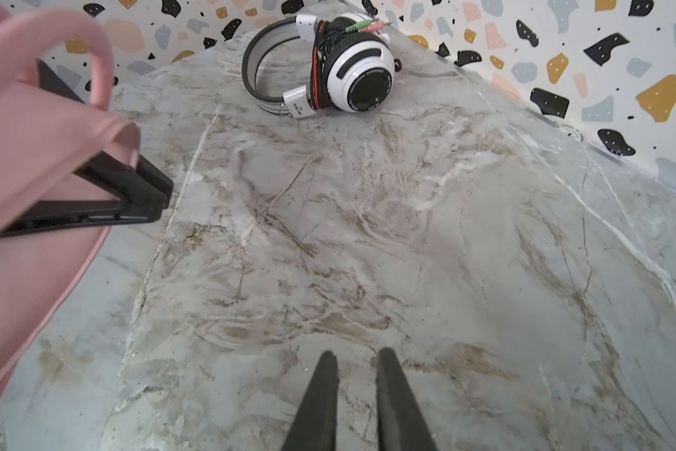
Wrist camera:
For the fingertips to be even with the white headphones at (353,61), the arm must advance 36.0 cm.
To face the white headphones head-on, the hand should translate 0.0 cm to the left and 2.9 cm up.
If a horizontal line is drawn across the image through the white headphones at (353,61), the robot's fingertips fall below it.
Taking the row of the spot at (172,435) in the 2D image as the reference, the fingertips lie above it.
